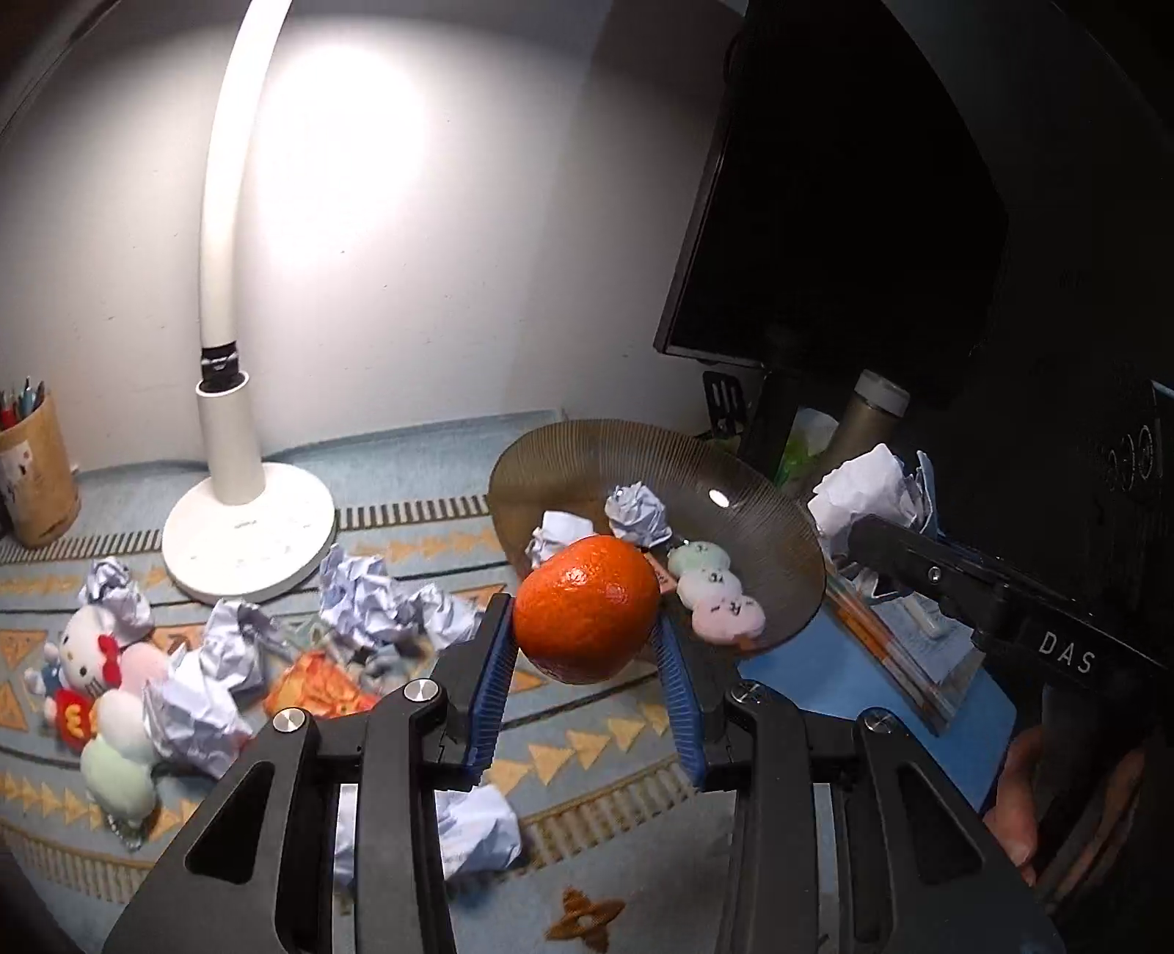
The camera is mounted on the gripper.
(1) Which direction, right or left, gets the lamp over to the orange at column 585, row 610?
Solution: right
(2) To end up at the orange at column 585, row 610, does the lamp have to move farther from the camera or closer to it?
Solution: closer
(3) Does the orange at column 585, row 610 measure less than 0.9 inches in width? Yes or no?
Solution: no
